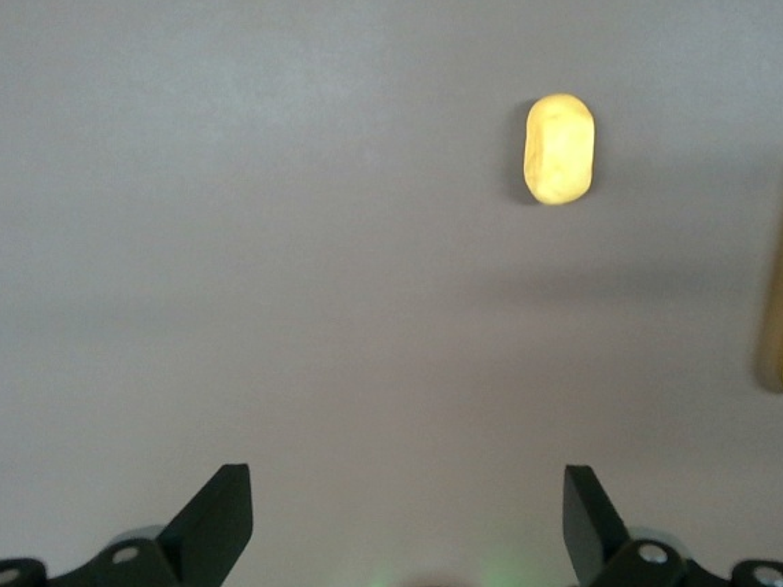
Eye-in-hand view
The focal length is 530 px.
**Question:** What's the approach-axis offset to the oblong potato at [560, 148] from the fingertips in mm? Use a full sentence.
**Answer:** Along the tool axis, the oblong potato at [560, 148] sits beyond the tool tip by 291 mm.

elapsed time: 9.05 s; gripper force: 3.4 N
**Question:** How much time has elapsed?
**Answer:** The elapsed time is 9.05 s.

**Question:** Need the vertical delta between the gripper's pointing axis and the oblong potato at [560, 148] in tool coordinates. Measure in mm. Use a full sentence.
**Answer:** In the gripper frame, the vertical correction needed to align with the oblong potato at [560, 148] is 162 mm up.

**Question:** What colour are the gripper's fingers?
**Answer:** The gripper's fingers are black.

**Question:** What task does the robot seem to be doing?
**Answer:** Possibly reaching to pick something up

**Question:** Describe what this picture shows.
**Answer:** A gripper with two dark fingers is open above a plain grey surface, with a yellow, rounded oblong object toward the upper right and part of a brownish object at the right edge.

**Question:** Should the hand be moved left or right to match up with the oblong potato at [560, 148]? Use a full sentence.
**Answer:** Relative to my fingers, the oblong potato at [560, 148] is on my right.

